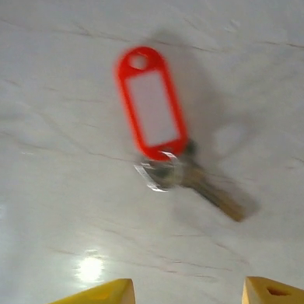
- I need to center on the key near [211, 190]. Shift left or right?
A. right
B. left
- A
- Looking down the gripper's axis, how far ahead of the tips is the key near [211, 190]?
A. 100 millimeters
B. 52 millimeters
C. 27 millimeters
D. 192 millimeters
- B
